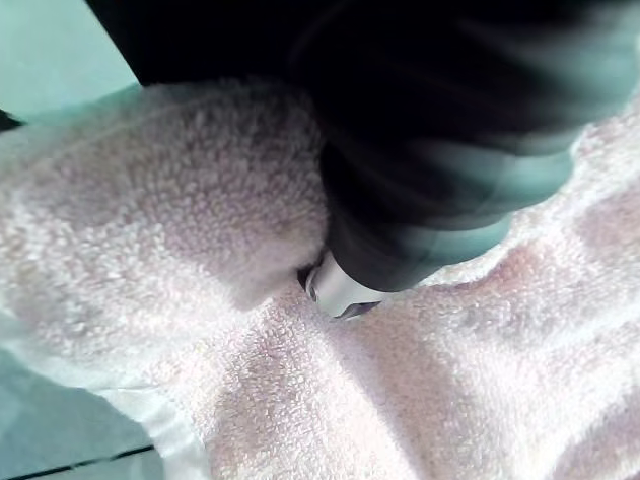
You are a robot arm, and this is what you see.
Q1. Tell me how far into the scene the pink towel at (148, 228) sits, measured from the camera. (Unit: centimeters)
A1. 9.2 cm

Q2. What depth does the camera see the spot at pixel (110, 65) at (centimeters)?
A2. 14.5 cm

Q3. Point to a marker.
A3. The camera can't see the marker from here.

